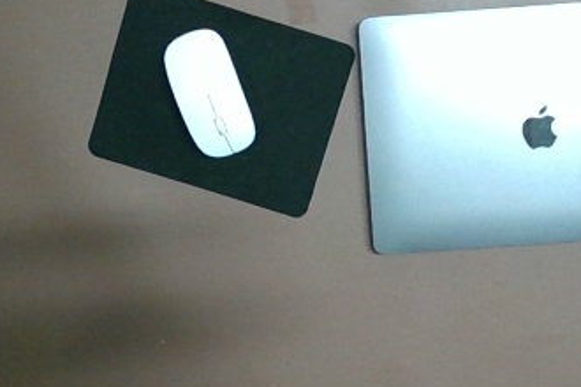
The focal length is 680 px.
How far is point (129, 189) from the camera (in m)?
0.63
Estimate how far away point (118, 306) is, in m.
0.64
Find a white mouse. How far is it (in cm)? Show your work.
Location: (206, 87)
Endpoints: (186, 34), (230, 153)
Size in pixels = √((230 - 186)² + (153 - 34)²) = 127 px
Real size ≈ 10.9 cm
Depth = focal length · real size / size in pixels = 680 · 10.9 / 127 = 58.4 cm
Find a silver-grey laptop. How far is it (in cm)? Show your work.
Location: (527, 125)
Endpoints: (531, 8), (548, 241)
Size in pixels = √((548 - 531)² + (241 - 8)²) = 234 px
Real size ≈ 20.7 cm
Depth = focal length · real size / size in pixels = 680 · 20.7 / 234 = 60.2 cm
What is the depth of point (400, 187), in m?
0.61
